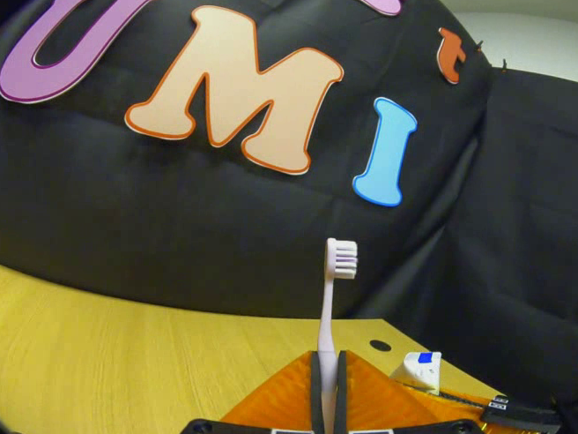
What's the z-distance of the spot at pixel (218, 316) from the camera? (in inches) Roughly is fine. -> 21 in
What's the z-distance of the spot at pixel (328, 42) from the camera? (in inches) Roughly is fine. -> 19 in
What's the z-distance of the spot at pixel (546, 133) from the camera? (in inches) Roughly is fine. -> 23 in
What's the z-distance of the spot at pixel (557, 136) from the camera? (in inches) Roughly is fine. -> 21 in
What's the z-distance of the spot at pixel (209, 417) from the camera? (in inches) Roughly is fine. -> 9 in
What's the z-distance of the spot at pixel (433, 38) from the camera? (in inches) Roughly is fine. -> 23 in
